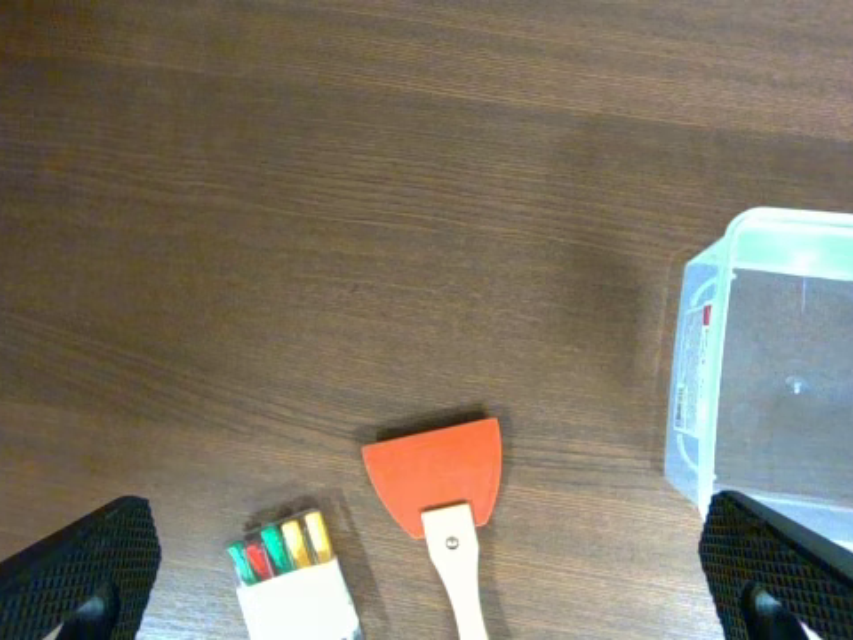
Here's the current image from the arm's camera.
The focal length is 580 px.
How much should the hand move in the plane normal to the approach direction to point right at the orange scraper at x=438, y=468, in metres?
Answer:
right by 0.003, down by 0.199
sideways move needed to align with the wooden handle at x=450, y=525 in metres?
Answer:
right by 0.011
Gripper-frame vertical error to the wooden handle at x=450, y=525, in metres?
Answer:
down by 0.229
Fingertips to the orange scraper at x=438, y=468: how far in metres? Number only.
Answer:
0.317
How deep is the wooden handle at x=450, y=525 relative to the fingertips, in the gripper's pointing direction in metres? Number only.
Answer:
0.225
